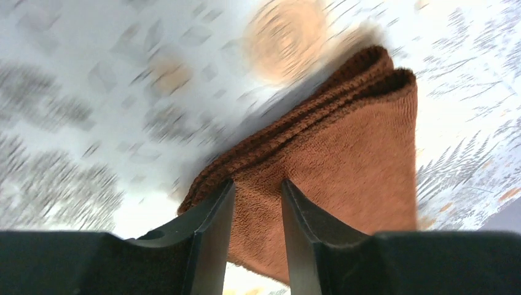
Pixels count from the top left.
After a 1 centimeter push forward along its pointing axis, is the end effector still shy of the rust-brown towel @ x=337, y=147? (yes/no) Yes
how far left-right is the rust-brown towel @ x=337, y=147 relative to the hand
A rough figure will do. Around 2 inches to the right.
